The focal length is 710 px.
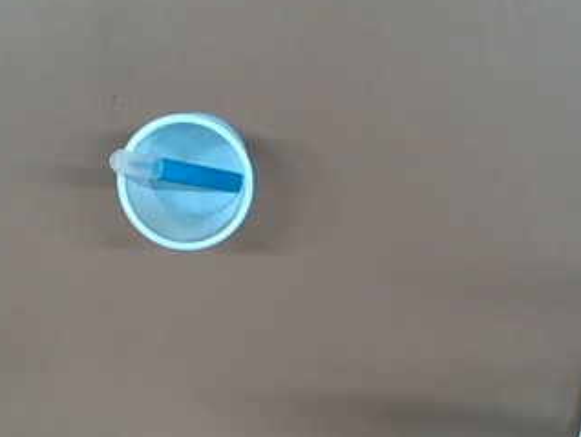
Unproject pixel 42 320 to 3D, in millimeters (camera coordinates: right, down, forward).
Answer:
(-212, 88, 589)

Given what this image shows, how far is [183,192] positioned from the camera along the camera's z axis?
566mm

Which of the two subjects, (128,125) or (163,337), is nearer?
(128,125)

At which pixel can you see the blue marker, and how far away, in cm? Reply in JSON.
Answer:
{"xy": [190, 174], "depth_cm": 51.2}

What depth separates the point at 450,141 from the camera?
1.877 ft

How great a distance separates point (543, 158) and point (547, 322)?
0.139 meters

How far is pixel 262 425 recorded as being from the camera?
0.616 metres

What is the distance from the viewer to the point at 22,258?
57.8 cm

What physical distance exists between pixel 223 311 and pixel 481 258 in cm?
21.8

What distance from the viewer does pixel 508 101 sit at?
56.8 cm

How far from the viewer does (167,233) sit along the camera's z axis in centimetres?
49.8

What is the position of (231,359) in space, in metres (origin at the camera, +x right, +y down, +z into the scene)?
(-0.052, 0.122, 0.602)

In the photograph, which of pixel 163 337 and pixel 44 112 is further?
pixel 163 337

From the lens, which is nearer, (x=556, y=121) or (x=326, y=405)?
(x=556, y=121)

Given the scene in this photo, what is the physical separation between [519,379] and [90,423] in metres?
0.382

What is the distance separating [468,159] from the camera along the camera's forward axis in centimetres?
57.6

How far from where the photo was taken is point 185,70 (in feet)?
1.816

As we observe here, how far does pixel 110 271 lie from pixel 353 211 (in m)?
0.207
